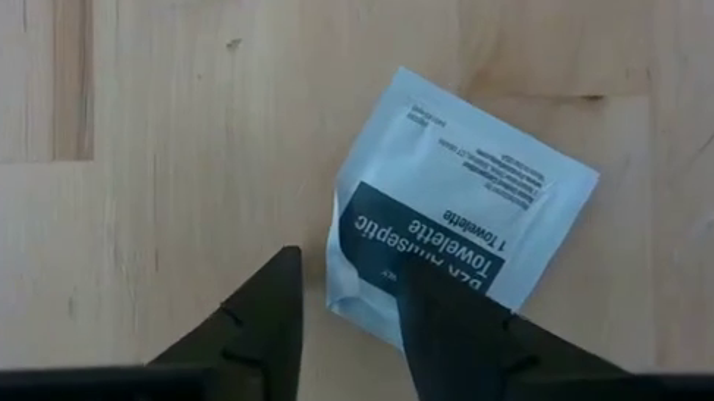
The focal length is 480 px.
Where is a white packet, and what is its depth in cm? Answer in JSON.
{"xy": [459, 193], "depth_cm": 10.2}
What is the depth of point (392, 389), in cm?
10.5
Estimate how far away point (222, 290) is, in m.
0.106
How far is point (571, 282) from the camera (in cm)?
10.3
